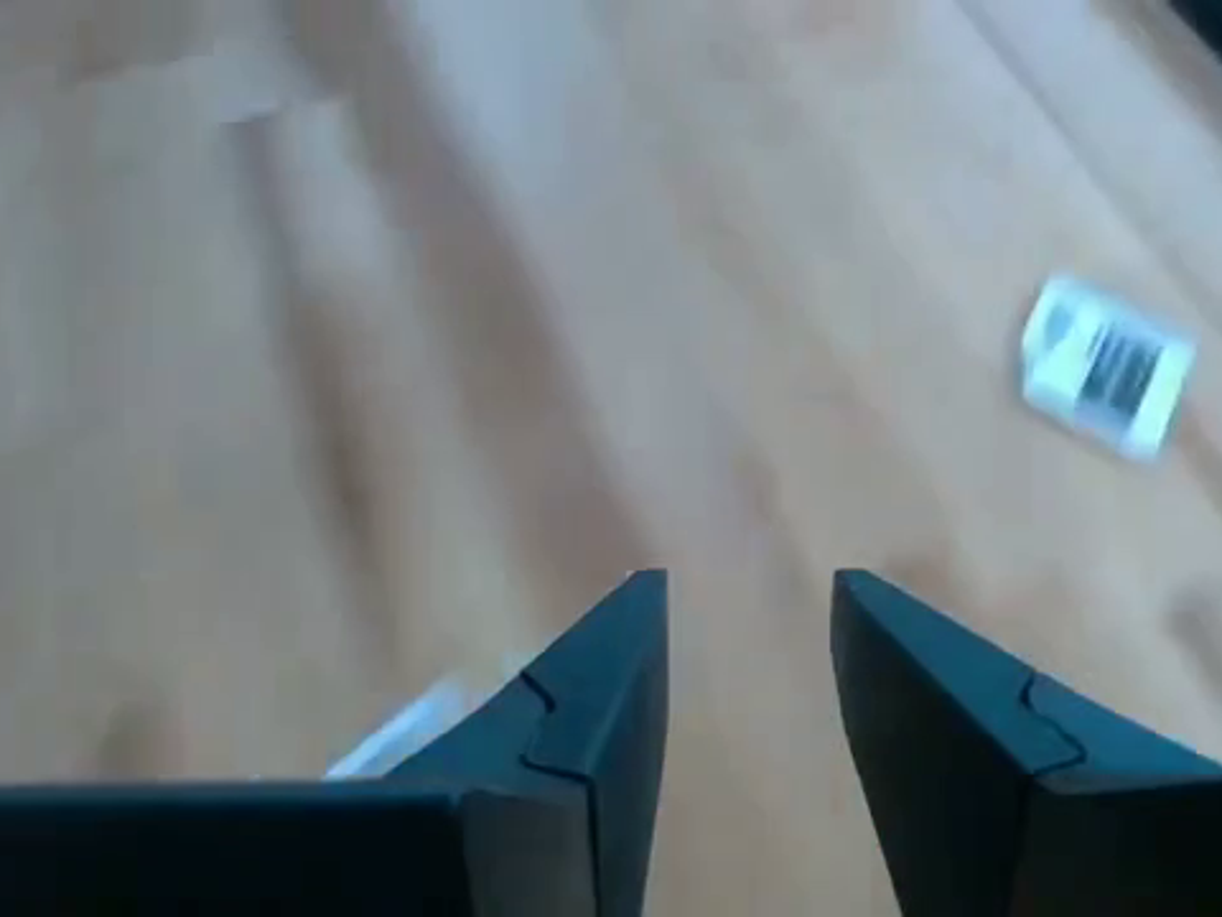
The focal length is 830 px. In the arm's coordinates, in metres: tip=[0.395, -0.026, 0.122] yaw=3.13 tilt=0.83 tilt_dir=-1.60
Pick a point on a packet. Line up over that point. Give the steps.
Packet: at (1106, 362)
Where the gripper would land: (714, 743)
Error right in the picture ≈ 0.138 m
Error up in the picture ≈ 0.126 m
Picture right, in the arm's axes = (cos(yaw), sin(yaw)) = (cos(3.13), sin(3.13)) = (-1.000, 0.012)
Picture up, in the arm's axes = (-sin(yaw), cos(yaw)) = (-0.012, -1.000)
Move = error right × picture right + error up × picture up = 0.138 × (-1.000, 0.012) + 0.126 × (-0.012, -1.000) = (-0.140, -0.124) m
Goal = tip + move = (0.395, -0.026) + (-0.140, -0.124) = (0.255, -0.150) m
Distance to move = √((-0.140)² + (-0.124)²) = 0.187 m
Lined up before moving (within 0.02 m)? 0.187 ≥ 0.02, so no
